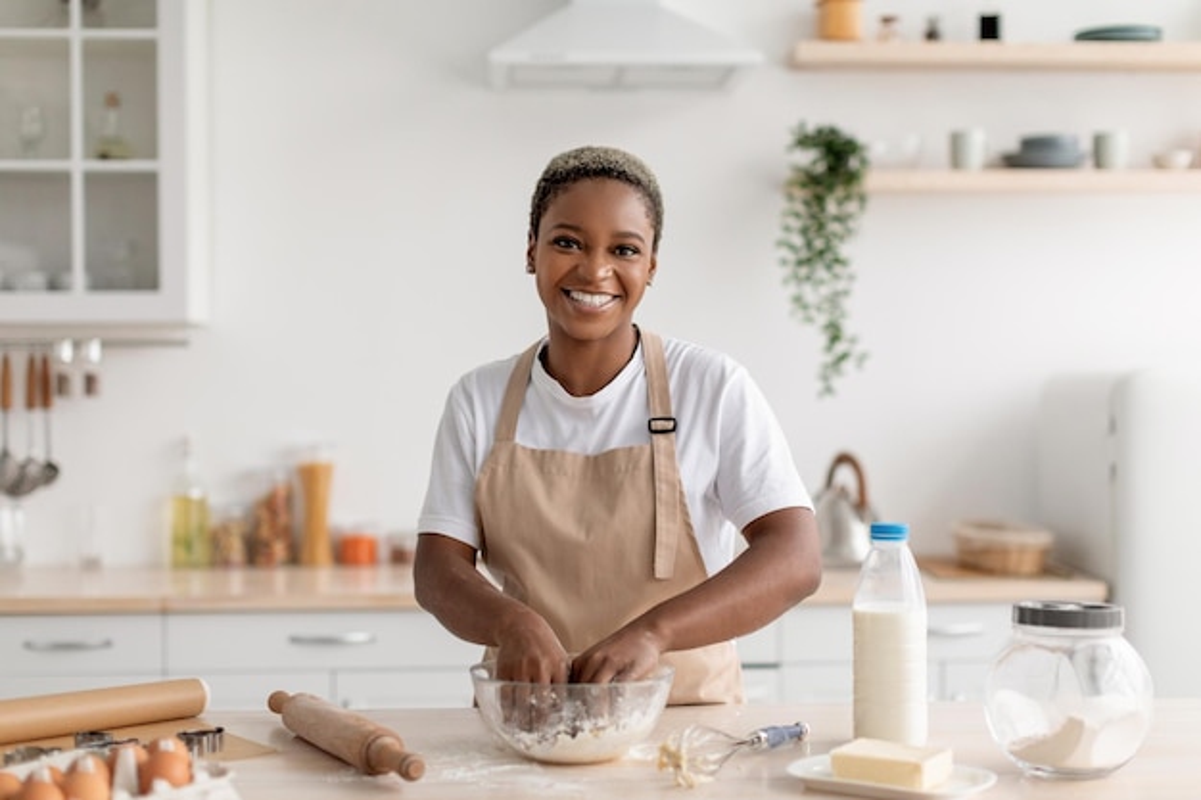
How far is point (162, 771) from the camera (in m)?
1.506
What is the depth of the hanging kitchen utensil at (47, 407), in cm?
389.6
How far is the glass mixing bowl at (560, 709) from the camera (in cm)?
171.2
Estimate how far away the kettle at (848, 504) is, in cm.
374.2
